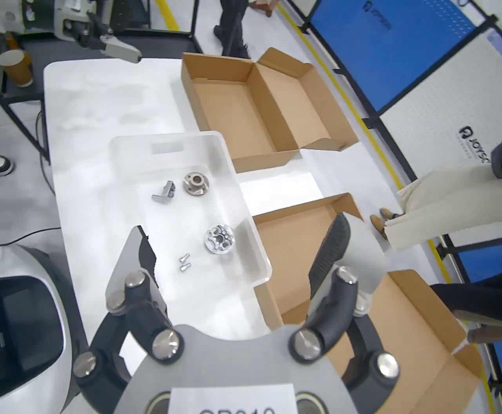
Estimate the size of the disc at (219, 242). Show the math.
True size ≈ 6.1 cm
Opposite edges: (219, 224), (219, 254)
Size in the image = 254 - 224 = 30 px
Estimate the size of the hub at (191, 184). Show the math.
True size ≈ 5.5 cm
Opposite edges: (182, 184), (208, 184)
Size in the image = 208 - 182 = 26 px
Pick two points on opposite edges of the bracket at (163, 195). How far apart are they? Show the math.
True size ≈ 4.8 cm
Opposite edges: (156, 202), (174, 186)
Size in the image = √((174 - 156)² + (202 - 186)²) = 24 px
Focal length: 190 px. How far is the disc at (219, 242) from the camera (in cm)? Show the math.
Depth = focal length × true size / size in the image = 190 × 6.1 / 30 = 38.6 cm
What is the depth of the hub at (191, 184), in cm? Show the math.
Depth = focal length × true size / size in the image = 190 × 5.5 / 26 = 40.2 cm
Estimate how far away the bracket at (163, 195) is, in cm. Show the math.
Depth = focal length × true size / size in the image = 190 × 4.8 / 24 = 38.0 cm
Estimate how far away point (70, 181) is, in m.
0.335
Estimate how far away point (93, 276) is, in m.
0.303
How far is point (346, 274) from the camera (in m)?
0.076
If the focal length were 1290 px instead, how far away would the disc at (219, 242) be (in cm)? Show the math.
Depth = focal length × true size / size in the image = 1290 × 6.1 / 30 = 262.3 cm
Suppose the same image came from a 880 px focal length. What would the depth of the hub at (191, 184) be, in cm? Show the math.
Depth = focal length × true size / size in the image = 880 × 5.5 / 26 = 186.2 cm
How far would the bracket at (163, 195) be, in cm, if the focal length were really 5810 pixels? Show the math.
Depth = focal length × true size / size in the image = 5810 × 4.8 / 24 = 1162.0 cm
